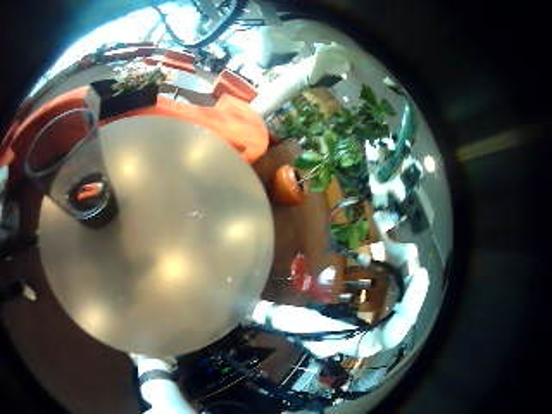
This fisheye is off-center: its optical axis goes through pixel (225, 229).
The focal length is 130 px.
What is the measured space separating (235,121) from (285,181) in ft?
3.46

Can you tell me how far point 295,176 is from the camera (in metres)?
1.79

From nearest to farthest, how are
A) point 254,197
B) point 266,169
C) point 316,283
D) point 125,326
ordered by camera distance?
point 125,326, point 254,197, point 316,283, point 266,169

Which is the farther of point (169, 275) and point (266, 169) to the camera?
point (266, 169)

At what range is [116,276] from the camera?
24.8 centimetres

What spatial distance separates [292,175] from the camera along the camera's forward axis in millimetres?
1623

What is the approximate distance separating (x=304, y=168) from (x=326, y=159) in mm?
218

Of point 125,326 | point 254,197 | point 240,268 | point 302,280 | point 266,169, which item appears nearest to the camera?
point 125,326

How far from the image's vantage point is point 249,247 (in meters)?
0.51

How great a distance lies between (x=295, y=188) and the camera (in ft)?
5.34

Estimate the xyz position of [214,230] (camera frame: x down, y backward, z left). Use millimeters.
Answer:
(2, -438, 32)

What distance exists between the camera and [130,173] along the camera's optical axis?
12.33 inches

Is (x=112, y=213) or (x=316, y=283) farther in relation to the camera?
(x=316, y=283)

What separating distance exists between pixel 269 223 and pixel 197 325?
53.2 centimetres

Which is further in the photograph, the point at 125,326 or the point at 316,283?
the point at 316,283

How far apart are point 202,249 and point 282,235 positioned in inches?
75.03

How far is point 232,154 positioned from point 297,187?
1.47 m

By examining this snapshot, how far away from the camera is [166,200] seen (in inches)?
14.37

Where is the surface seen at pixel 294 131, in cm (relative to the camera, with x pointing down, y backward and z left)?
(-198.6, -200.0, -141.5)

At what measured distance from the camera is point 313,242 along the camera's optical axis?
2710 millimetres

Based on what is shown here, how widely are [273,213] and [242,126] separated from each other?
134.6 centimetres

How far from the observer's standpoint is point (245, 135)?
1370mm

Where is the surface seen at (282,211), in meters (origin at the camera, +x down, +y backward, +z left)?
(-0.326, -2.146, -1.019)
